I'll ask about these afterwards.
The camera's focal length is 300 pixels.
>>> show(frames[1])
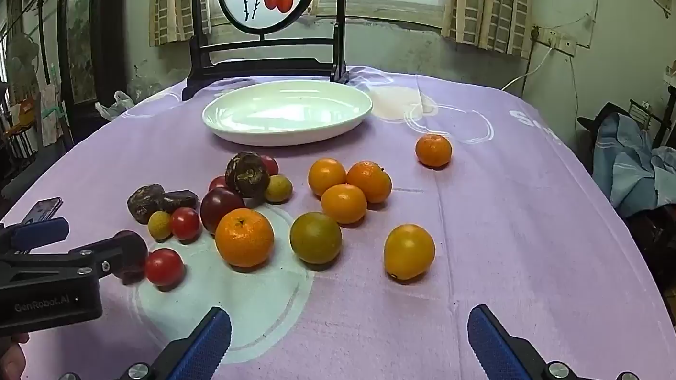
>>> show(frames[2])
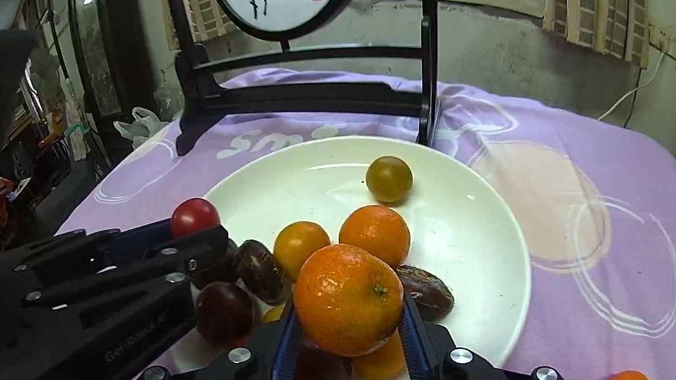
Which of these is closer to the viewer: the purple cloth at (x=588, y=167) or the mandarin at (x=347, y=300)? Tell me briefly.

Going with the mandarin.

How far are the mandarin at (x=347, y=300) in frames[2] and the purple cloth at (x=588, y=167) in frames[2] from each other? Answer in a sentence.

It comes to 31.6 cm.

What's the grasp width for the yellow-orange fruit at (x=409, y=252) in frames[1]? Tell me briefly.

Around 3.8 cm across.

